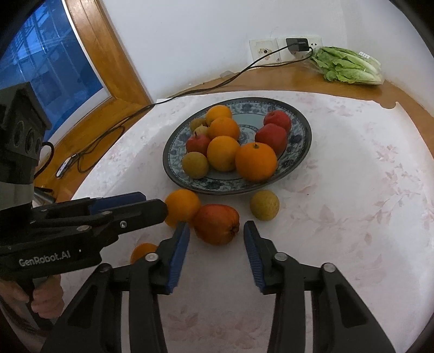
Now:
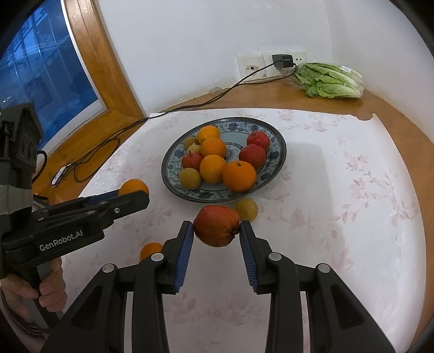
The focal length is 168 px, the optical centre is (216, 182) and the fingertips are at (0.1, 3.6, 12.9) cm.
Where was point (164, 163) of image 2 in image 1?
[166, 148]
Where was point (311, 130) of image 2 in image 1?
[335, 114]
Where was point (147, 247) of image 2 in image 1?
[142, 247]
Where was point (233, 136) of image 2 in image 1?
[247, 117]
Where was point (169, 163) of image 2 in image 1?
[172, 149]
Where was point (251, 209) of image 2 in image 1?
[271, 204]
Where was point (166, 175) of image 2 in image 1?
[168, 161]
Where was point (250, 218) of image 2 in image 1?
[269, 216]
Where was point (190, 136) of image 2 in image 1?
[197, 118]
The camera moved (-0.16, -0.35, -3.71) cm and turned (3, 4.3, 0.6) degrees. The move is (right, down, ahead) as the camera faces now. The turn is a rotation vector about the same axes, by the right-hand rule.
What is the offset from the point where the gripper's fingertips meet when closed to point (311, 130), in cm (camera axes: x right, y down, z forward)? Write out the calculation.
Same point in image 1: (335, 114)
Lens distortion: too large to triangulate
Depth ≈ 23.6 cm
Right of the camera ≈ 15.7 cm
Down from the camera ≈ -8.6 cm
From the fingertips = (right, down, depth) - fingertips = (15.7, -8.6, 23.6) - (0.1, 3.6, 12.9) = (15.6, -12.2, 10.7) cm
Is that point where the fingertips would close? no
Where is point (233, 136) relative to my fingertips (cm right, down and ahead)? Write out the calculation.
Same point in image 1: (247, 117)
Lens distortion: small
Without the rotation = (247, 117) rotated by (-3, -4.3, -0.6) degrees = (233, 127)
Disparity in y = 127 - 136 = -9 px, too small to triangulate
Depth ≈ 26.4 cm
Right of the camera ≈ 2.7 cm
Down from the camera ≈ -7.6 cm
From the fingertips = (right, down, depth) - fingertips = (2.7, -7.6, 26.4) - (0.1, 3.6, 12.9) = (2.6, -11.2, 13.5) cm
Is that point where the fingertips would close? no
